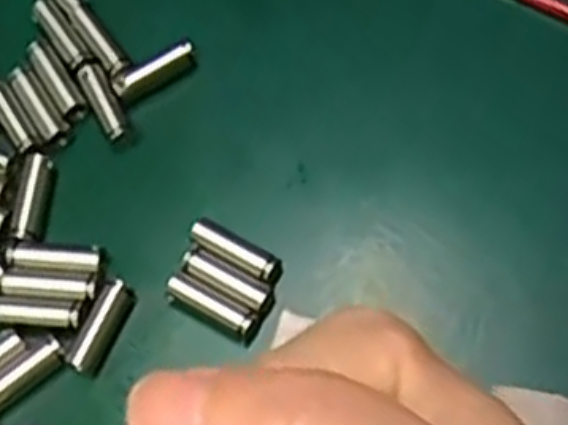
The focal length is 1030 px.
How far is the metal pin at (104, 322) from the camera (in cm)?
26.3
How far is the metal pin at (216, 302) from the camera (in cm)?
26.6
